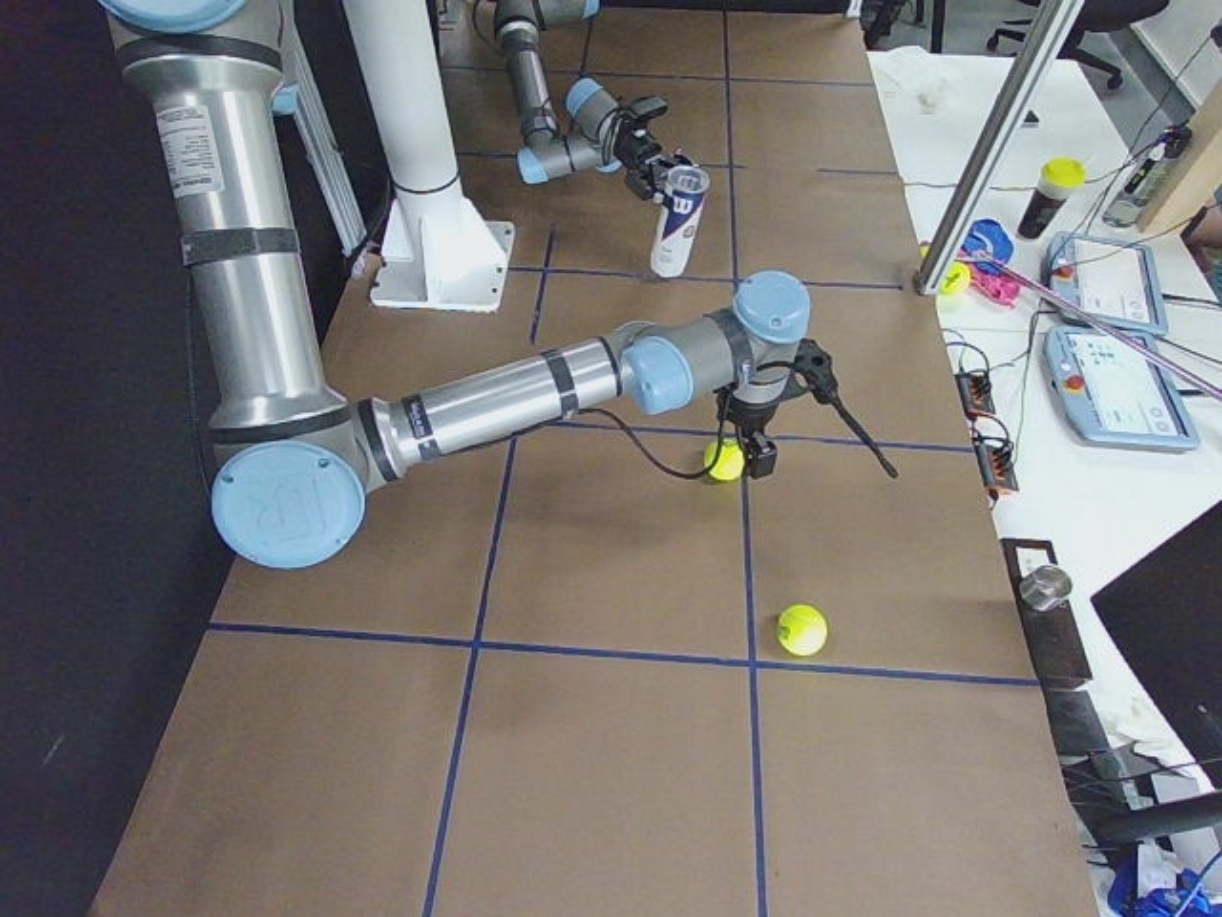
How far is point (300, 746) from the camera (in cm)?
94.1
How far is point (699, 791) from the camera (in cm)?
91.1
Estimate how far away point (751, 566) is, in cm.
109.3
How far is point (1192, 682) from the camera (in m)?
0.864
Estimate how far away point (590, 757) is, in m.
0.933
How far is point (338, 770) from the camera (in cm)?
92.7
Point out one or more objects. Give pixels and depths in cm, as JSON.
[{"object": "blue cloth", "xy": [988, 243], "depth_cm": 167.2}, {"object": "black computer monitor", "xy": [1165, 616], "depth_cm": 88.6}, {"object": "spare tennis balls on desk", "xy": [955, 281], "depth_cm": 155.1}, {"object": "aluminium frame post", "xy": [1047, 35], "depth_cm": 102.4}, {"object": "dark bottle yellow lid", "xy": [1060, 174], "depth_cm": 156.0}, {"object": "metal cup", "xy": [1041, 589], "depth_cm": 107.9}]
